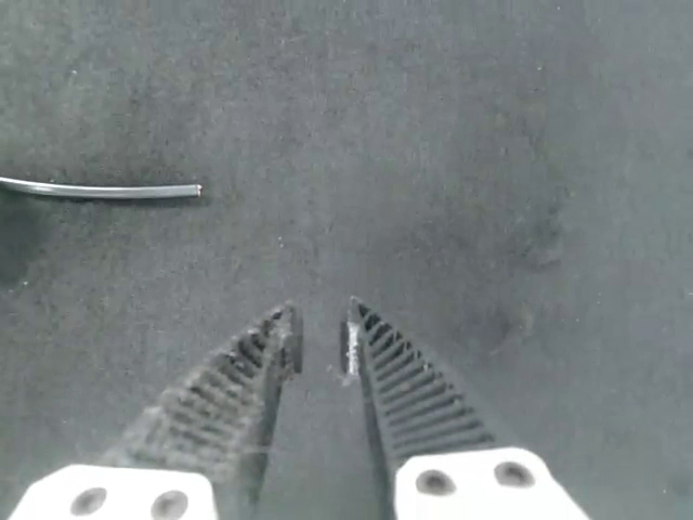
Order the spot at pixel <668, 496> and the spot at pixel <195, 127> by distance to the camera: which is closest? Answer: The spot at pixel <195, 127>
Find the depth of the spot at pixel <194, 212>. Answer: Approximately 191 millimetres
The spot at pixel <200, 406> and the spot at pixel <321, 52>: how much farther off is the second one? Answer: Approximately 114 millimetres
